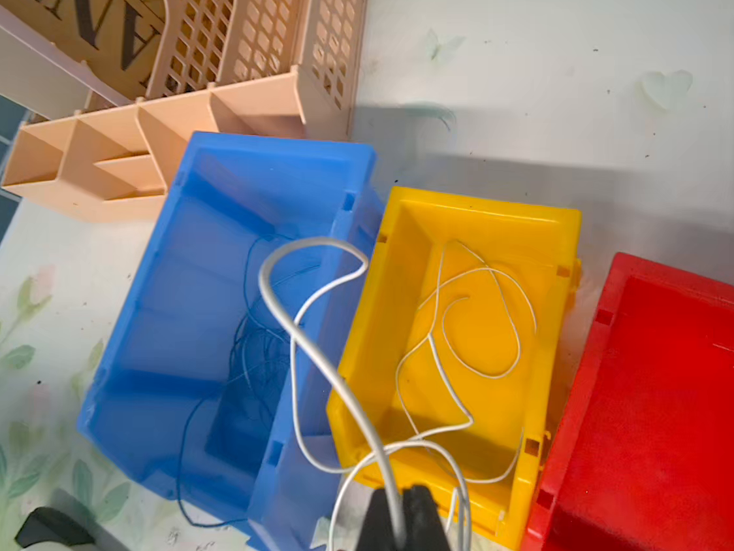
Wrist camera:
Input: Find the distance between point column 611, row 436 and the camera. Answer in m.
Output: 0.274
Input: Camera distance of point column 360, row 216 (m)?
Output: 0.269
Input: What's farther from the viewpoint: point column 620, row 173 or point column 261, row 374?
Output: point column 261, row 374
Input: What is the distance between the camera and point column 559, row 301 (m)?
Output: 0.237
